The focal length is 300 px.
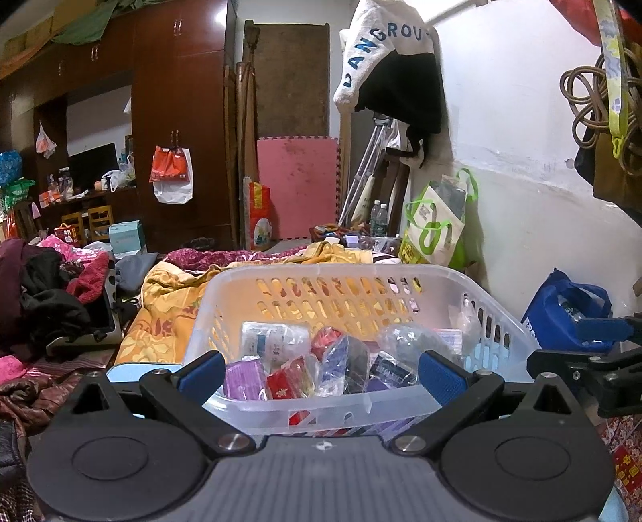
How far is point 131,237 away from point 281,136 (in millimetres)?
1559

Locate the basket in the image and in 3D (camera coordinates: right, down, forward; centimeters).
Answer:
(405, 271), at (9.8, -1.6, 33.8)

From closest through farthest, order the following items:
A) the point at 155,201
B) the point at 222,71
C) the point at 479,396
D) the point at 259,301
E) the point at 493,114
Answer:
the point at 479,396
the point at 259,301
the point at 493,114
the point at 222,71
the point at 155,201

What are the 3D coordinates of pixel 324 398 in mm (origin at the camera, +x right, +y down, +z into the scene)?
(2, 64, 160)

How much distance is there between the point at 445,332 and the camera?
253 millimetres

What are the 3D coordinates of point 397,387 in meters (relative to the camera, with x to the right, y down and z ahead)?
(0.059, 0.079, 0.218)

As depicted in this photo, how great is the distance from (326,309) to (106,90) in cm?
306.1

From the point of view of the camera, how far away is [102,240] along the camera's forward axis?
2030mm

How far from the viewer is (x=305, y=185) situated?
2609 mm

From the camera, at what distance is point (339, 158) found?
102.56 inches

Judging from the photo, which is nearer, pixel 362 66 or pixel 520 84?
pixel 520 84

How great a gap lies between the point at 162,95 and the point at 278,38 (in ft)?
3.867

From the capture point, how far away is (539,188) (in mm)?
654

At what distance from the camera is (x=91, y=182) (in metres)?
2.019

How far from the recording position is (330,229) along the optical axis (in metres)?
1.752

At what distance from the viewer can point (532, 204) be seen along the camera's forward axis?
0.693 metres

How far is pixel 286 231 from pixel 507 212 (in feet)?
7.112

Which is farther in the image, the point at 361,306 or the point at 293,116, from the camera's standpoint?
the point at 293,116
